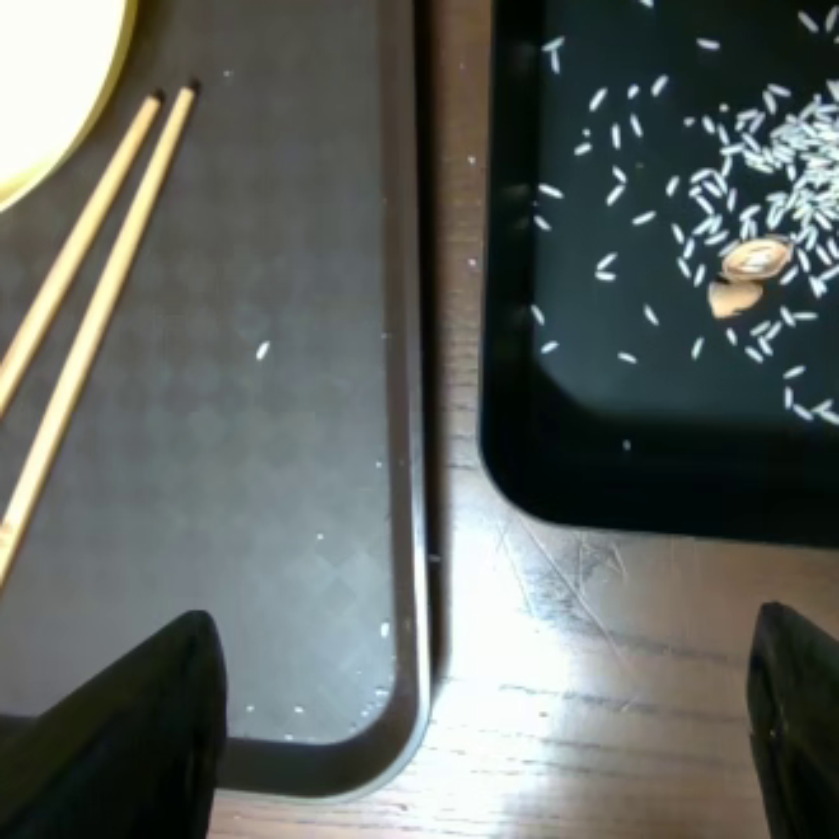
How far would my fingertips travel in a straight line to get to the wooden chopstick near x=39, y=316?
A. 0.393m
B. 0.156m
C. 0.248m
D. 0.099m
C
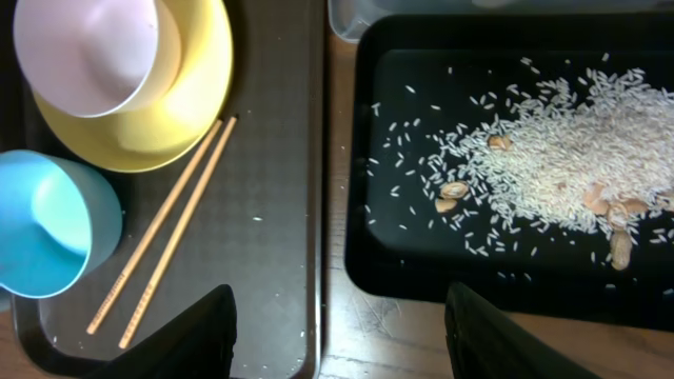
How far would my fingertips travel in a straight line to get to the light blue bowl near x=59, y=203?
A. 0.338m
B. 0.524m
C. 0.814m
A
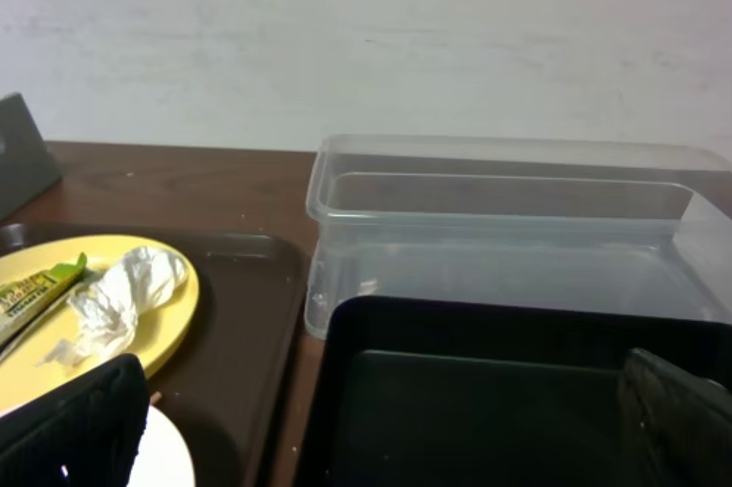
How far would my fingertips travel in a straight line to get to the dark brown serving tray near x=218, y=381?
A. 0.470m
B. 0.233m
B
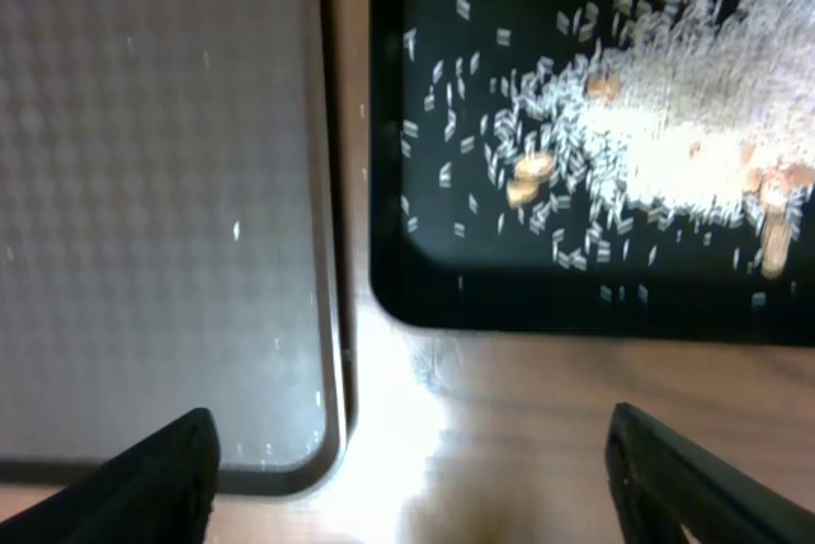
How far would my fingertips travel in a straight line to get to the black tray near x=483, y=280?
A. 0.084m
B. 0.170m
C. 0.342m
B
